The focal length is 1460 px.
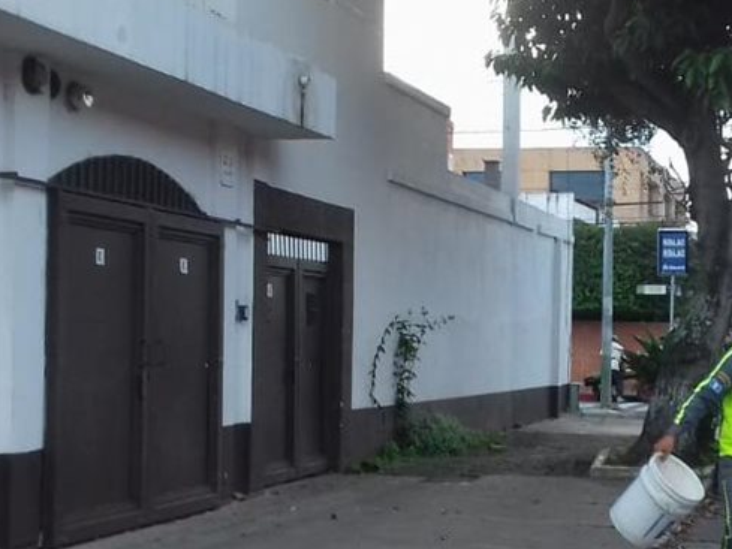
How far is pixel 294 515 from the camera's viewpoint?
1170cm

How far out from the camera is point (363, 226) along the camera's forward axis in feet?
51.1

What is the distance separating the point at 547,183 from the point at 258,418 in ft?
133

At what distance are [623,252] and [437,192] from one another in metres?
18.6

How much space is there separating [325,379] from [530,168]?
130 ft

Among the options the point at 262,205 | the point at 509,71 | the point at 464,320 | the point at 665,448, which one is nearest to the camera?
the point at 665,448

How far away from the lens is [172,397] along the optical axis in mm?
11413

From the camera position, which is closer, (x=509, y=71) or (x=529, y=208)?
(x=509, y=71)

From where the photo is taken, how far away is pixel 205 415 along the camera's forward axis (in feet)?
39.1

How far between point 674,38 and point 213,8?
4.54 metres

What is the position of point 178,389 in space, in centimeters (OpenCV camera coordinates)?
(-142, 89, 1150)

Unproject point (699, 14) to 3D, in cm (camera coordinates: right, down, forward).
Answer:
(321, -252, 1386)

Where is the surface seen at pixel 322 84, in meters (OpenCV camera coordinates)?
(-0.36, -1.61, 12.58)

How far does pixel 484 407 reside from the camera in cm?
1968

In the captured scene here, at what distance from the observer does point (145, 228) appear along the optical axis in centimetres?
1101

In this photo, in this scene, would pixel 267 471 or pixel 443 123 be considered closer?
pixel 267 471

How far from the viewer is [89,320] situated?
10.3 metres

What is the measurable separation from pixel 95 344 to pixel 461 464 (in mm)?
6211

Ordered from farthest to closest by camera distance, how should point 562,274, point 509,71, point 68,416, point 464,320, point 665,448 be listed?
point 562,274
point 464,320
point 509,71
point 68,416
point 665,448

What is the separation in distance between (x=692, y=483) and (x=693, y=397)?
46 cm

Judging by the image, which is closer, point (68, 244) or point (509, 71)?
point (68, 244)

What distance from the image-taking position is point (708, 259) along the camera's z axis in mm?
15027

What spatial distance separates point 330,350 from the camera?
14.8 metres
